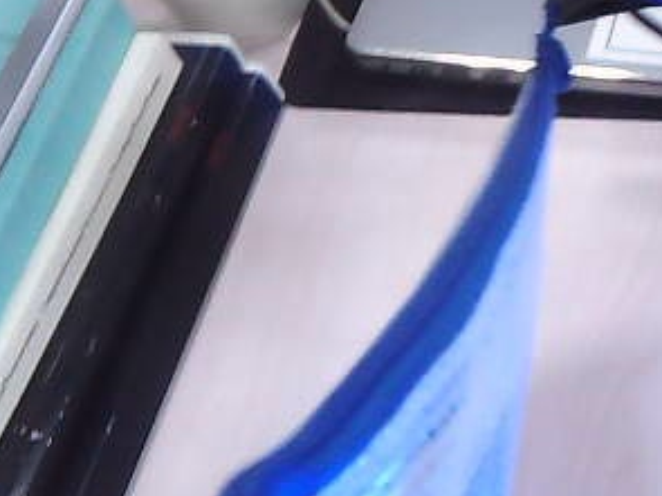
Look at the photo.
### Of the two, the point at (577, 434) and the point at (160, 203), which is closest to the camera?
The point at (577, 434)

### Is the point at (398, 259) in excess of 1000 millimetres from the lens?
No

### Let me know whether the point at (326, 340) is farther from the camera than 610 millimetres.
No

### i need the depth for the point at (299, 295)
About 499 millimetres

